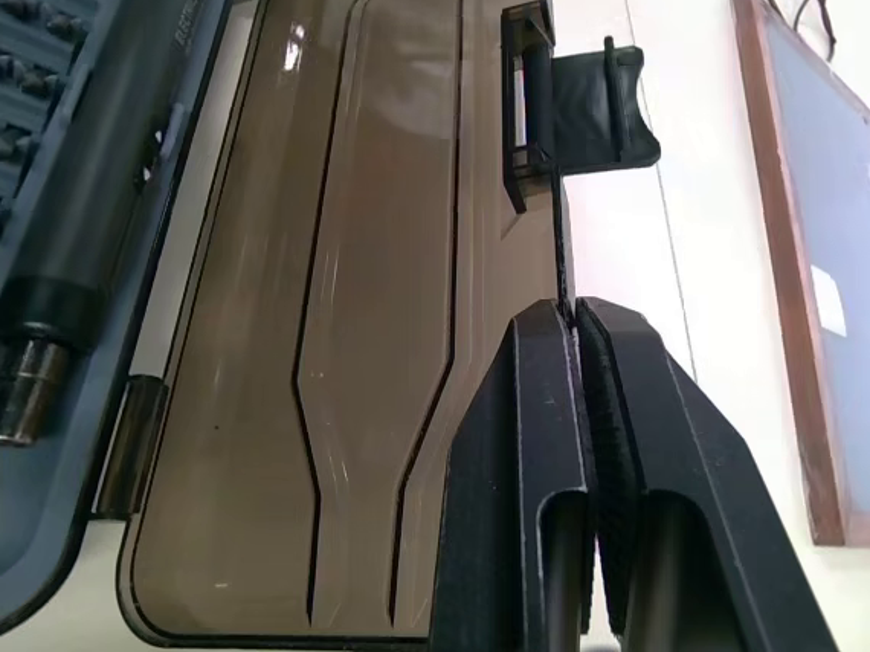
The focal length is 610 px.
[request] Determine the length of the black latch at (x=127, y=469). Use cm. Reply in plain English.
[reply] The longest visible dimension of the black latch at (x=127, y=469) is 2.9 centimeters.
[request] Find the distance between the black latch at (x=127, y=469) and the camera. Use cm. Reply in plain English.
[reply] The estimated depth of the black latch at (x=127, y=469) from the camera is 12.2 centimeters.
